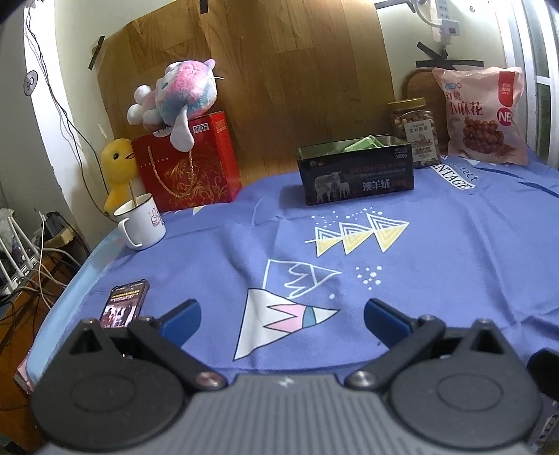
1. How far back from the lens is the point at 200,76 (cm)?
43.3 centimeters, roughly.
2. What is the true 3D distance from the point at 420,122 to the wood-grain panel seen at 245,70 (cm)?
About 41.5 centimeters.
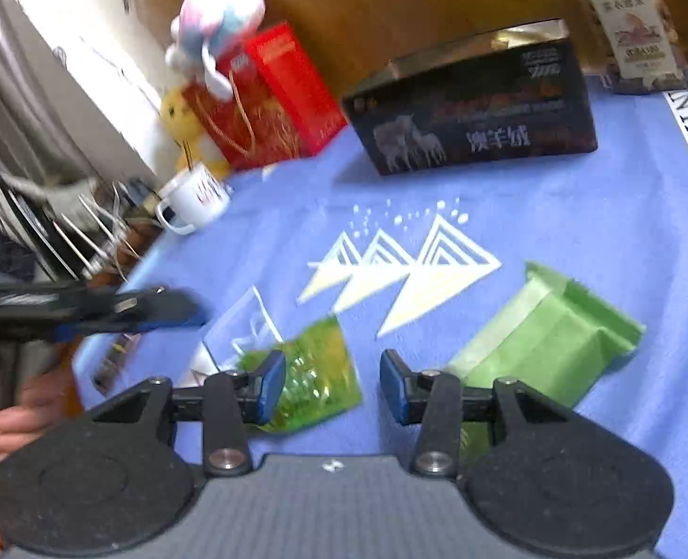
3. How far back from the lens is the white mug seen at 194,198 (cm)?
48.7 centimeters, roughly.
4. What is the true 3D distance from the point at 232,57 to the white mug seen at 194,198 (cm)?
About 21.9 centimeters.
